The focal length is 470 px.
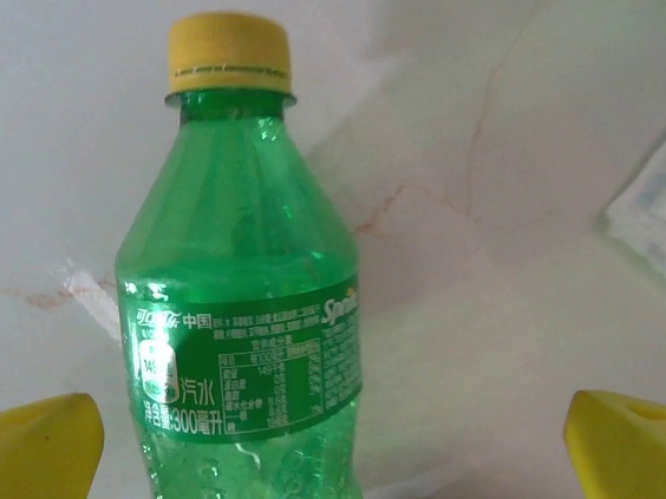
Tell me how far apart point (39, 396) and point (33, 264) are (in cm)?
4.4

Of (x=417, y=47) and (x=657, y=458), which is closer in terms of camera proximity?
(x=657, y=458)

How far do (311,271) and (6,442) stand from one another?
2.33 inches

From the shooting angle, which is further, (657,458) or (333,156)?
(333,156)

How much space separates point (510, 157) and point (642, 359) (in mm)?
95

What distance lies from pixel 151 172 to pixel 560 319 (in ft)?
0.496

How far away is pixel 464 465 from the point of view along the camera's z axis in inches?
6.88

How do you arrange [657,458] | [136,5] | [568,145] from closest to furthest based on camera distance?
[657,458], [136,5], [568,145]

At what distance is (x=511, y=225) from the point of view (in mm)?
163

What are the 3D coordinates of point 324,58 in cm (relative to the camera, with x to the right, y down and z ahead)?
(-0.3, -6.1, 14.7)

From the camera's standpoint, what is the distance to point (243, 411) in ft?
0.310

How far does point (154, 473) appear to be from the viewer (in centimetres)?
10.6

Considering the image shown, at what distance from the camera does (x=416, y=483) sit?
0.173m

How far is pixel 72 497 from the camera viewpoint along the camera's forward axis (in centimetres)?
8.5

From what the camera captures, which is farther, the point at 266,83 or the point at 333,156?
the point at 333,156

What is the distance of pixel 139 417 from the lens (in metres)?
0.101

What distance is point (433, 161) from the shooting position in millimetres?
156

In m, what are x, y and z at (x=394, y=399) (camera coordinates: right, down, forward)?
(0.022, 0.054, 0.167)

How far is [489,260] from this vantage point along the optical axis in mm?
164

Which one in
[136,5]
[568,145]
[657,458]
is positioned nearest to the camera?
[657,458]

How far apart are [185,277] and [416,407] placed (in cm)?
11.0

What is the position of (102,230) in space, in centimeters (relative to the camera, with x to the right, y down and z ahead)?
(-7.4, -0.6, 14.6)
